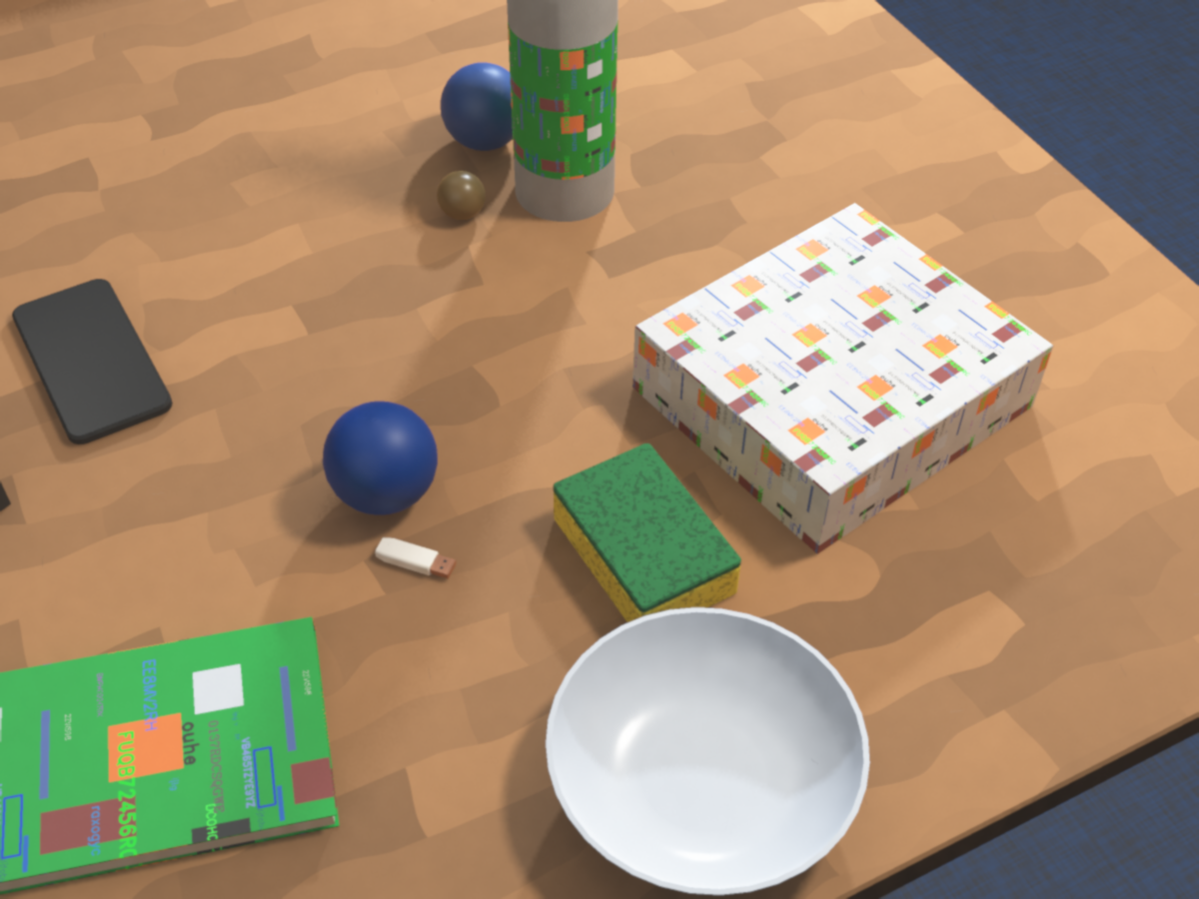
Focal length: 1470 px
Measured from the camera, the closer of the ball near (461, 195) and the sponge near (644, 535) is the sponge.
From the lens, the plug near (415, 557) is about 34.9 in away.
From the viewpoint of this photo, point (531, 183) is 42.7 in away.
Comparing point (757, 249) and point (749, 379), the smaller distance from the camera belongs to point (749, 379).
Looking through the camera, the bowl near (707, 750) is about 31.8 in away.
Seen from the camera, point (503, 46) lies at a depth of 49.2 in.
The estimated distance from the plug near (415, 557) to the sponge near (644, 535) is 5.5 in.
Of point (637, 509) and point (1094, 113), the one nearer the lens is point (637, 509).
